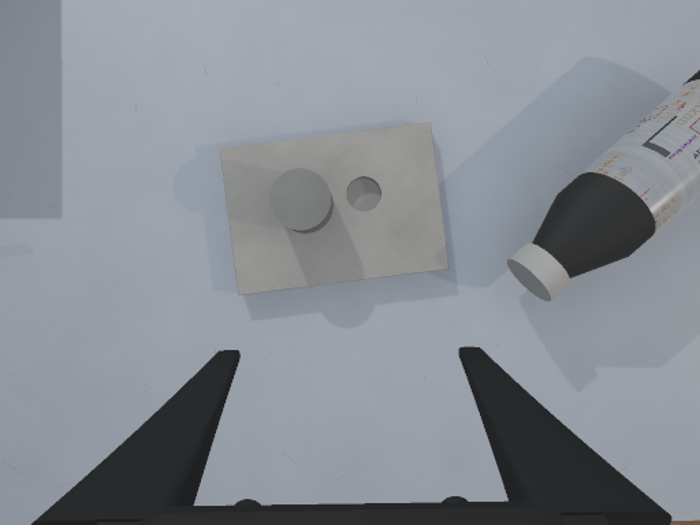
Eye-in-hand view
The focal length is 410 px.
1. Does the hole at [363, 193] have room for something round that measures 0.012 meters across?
yes
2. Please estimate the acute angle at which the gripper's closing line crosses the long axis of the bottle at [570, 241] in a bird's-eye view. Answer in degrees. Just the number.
41
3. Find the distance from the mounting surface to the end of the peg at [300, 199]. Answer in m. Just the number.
0.025
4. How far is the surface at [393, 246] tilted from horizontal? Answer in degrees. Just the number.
0
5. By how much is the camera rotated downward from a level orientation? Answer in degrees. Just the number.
90
